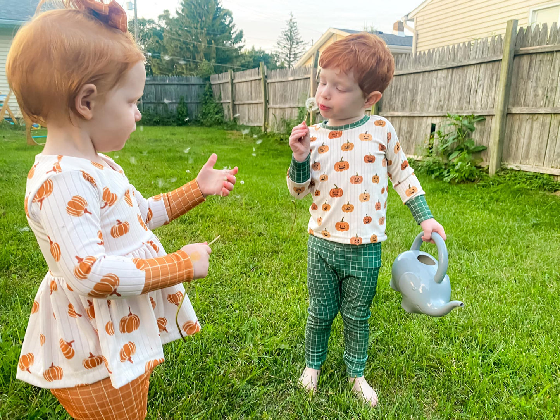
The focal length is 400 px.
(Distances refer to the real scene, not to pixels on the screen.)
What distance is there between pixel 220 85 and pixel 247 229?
35.3 ft

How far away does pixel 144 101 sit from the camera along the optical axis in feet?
46.3

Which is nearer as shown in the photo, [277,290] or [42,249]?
[42,249]

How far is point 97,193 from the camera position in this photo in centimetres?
92

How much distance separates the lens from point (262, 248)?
9.99 ft

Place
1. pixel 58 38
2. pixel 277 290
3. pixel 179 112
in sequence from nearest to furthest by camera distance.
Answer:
1. pixel 58 38
2. pixel 277 290
3. pixel 179 112

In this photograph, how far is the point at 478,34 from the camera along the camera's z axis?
10.8 metres

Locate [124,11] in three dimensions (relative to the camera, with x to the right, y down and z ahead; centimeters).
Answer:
(-37, -48, 96)

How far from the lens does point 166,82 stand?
46.1 feet

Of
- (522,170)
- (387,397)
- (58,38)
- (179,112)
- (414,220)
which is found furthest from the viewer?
(179,112)

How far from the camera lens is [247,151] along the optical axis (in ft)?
24.8

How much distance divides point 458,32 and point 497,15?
122 cm

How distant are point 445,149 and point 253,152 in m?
3.36

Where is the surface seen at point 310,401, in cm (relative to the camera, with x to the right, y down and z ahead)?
(12, 78, 163)

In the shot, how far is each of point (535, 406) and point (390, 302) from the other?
87cm

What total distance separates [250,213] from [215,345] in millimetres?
2037

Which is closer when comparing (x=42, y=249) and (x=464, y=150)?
(x=42, y=249)

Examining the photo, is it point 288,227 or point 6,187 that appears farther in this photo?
point 6,187

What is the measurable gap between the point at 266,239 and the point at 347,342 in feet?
5.37

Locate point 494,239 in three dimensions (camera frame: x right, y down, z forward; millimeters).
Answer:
(1780, 246, 3316)

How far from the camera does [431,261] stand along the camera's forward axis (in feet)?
5.11

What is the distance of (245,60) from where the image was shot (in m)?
27.2

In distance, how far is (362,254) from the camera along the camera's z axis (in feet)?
4.91
